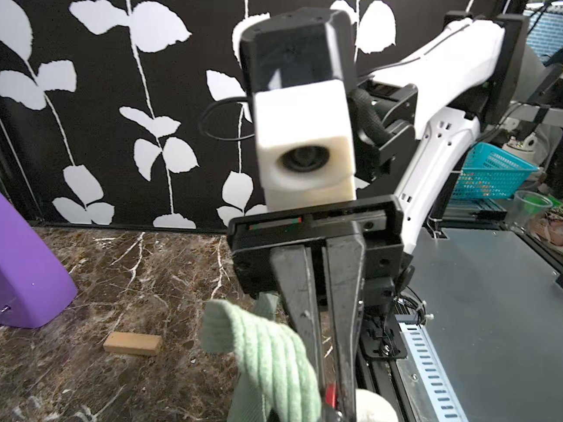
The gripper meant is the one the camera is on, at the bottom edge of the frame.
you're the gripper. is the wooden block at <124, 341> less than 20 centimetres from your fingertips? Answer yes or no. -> no
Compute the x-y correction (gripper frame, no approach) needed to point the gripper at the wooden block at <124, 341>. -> left by 26.6 centimetres; down by 22.0 centimetres
